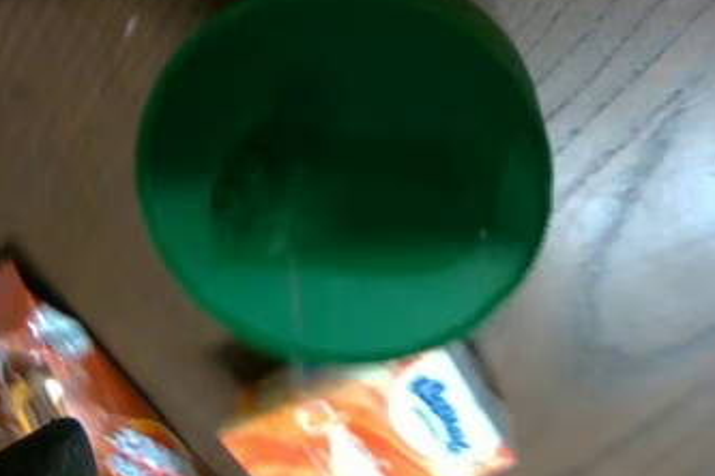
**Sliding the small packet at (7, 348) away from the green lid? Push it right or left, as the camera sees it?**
left

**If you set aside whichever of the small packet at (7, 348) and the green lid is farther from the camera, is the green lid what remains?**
yes

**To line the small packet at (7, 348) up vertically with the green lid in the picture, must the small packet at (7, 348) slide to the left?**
no

